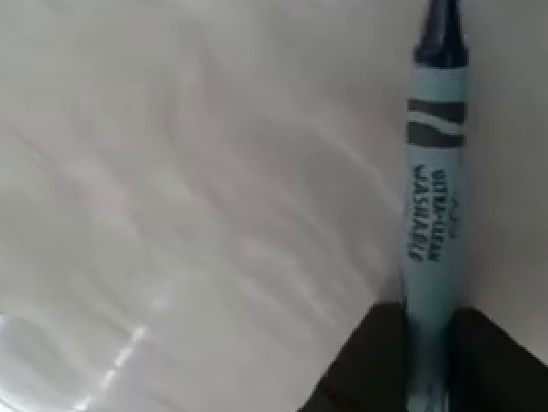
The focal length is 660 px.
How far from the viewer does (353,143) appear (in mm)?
98

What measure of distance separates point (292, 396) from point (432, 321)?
0.102 ft

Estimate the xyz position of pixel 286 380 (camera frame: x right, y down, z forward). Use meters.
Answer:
(0.002, 0.030, 0.112)

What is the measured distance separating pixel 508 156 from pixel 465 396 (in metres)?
0.035

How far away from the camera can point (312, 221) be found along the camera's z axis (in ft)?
0.337

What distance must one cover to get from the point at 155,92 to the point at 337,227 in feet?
0.111

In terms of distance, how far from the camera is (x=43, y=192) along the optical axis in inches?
4.38

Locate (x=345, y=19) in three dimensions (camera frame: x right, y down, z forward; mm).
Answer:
(10, -26, 93)

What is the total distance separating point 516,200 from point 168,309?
59mm

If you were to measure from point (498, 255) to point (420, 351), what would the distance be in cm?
1.9

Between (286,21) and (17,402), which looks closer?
(286,21)

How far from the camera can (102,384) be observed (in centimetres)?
12.0

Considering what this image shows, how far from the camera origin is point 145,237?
0.360 ft

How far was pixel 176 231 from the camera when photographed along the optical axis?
10.8 centimetres

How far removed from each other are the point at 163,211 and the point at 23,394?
4.6 centimetres

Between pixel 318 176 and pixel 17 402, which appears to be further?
pixel 17 402

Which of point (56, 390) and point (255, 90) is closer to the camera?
point (255, 90)

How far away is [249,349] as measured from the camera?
11.2cm

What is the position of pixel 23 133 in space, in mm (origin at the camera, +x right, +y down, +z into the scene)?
(-38, -11, 109)

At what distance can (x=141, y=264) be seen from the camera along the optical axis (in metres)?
0.111

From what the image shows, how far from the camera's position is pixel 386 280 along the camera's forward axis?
10.3cm
